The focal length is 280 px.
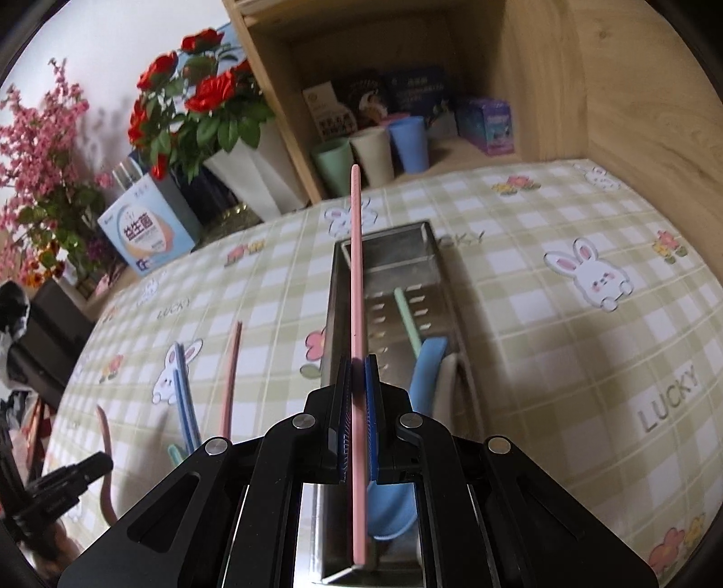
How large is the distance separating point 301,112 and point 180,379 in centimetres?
48.8

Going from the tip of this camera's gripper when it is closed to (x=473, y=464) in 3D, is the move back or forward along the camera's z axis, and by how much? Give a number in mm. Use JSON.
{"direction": "back", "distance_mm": 67}

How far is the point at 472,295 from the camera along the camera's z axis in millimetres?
232

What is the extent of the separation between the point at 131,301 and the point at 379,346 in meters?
0.603

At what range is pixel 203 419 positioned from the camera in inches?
8.79

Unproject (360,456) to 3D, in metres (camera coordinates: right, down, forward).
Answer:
(0.001, 0.057, 0.091)

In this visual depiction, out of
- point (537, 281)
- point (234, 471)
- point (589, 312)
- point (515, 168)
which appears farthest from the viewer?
point (515, 168)

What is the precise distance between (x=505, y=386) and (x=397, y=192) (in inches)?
13.14

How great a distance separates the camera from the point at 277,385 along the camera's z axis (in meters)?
0.229

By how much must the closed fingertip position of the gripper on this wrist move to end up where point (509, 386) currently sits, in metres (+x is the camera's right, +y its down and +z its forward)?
(0.105, 0.023, 0.038)

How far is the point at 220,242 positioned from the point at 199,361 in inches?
11.82

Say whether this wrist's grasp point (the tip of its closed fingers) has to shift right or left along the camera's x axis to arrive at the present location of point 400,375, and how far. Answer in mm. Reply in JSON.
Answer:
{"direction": "right", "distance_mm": 31}

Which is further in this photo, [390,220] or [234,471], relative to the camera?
[390,220]

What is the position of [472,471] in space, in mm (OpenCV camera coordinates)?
(31, 46, 61)

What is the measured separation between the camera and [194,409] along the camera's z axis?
235mm

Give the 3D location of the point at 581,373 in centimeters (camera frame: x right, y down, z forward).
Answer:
(16.4, 5.3, 15.0)

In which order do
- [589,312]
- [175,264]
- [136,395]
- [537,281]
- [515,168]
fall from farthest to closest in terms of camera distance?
[175,264] > [515,168] > [136,395] > [537,281] > [589,312]

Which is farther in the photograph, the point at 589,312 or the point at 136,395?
the point at 136,395

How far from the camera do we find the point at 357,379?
0.359 ft

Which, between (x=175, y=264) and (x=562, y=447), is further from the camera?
(x=175, y=264)

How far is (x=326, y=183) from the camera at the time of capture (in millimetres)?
466

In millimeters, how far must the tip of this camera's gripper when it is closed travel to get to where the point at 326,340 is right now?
70

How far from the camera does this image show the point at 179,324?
34.8 cm

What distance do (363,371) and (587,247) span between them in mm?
283

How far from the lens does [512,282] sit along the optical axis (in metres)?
0.227

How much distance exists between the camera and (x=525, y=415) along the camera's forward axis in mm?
149

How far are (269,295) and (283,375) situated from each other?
0.390 ft
